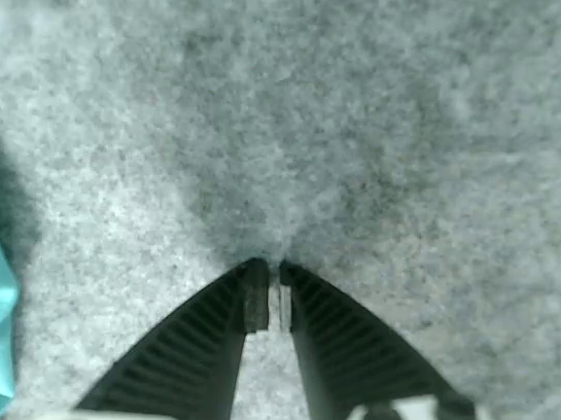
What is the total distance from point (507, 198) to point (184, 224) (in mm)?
93

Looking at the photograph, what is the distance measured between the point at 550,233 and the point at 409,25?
2.83 inches

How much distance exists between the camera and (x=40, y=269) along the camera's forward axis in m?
0.145

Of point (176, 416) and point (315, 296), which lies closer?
point (176, 416)

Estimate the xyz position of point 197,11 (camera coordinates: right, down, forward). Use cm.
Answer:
(-2.1, -5.0, 11.8)

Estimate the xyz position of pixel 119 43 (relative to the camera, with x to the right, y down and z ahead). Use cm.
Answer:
(-4.2, -4.3, 12.1)

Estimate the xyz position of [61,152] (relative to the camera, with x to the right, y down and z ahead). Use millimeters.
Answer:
(-61, -16, 132)

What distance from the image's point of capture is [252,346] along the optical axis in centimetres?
14.2

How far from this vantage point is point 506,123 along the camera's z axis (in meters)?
0.125

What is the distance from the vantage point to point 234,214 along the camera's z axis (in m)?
0.138

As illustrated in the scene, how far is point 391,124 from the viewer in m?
0.127

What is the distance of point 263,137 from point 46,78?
2.33 inches

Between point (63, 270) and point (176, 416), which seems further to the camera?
point (63, 270)

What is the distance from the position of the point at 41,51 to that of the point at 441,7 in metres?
0.103

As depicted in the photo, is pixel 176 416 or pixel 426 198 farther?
pixel 426 198

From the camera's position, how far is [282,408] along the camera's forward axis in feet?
0.489

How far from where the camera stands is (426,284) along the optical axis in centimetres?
13.3

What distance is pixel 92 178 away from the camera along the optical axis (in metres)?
0.135

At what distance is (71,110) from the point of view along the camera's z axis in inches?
5.03

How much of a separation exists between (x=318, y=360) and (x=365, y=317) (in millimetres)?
16

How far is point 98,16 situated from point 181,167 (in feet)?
0.143
